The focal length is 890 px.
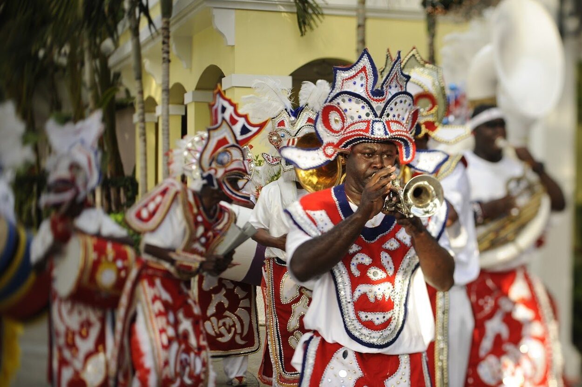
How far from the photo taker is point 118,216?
3693 mm

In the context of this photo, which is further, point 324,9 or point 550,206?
point 324,9

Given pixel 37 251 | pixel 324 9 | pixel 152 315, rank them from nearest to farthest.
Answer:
pixel 37 251
pixel 152 315
pixel 324 9

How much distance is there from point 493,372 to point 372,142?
123 cm

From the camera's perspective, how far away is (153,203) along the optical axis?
12.8 feet

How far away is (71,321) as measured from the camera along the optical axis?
3471 mm

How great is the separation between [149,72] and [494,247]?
1.73m

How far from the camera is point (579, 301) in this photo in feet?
11.0

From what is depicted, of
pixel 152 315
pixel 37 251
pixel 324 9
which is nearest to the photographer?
pixel 37 251

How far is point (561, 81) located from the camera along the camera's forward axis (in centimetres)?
341

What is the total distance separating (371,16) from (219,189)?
119cm

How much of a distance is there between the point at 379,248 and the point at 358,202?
0.71 ft

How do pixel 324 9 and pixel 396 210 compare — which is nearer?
pixel 396 210

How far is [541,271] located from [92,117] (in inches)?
74.2

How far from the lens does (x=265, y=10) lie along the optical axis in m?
4.46

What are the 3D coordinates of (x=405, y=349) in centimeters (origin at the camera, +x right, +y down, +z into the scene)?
(48, 66, 378)

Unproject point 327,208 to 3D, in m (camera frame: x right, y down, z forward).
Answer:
(0.16, 0.06, 3.86)

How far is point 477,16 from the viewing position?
379 cm

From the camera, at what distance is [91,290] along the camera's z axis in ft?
11.6

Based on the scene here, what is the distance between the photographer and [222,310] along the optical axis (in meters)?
6.93

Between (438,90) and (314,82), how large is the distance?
172cm

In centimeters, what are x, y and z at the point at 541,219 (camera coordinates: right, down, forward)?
(100, 10, 357)

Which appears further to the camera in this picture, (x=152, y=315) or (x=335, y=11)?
(x=335, y=11)
